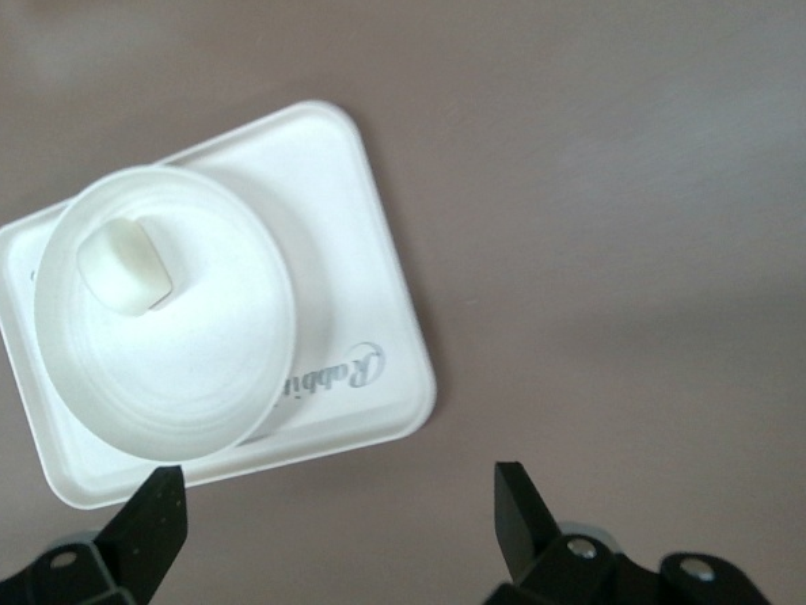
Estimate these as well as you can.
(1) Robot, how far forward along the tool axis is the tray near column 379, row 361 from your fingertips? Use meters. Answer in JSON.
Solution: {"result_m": 0.168}
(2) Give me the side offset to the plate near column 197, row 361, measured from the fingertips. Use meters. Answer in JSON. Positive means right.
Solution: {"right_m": -0.110}
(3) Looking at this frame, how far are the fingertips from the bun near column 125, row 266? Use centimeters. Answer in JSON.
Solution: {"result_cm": 23.0}
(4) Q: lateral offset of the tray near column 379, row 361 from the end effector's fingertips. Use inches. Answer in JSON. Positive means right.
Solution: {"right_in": 0.6}
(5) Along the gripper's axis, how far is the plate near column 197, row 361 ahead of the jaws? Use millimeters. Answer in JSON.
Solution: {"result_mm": 199}
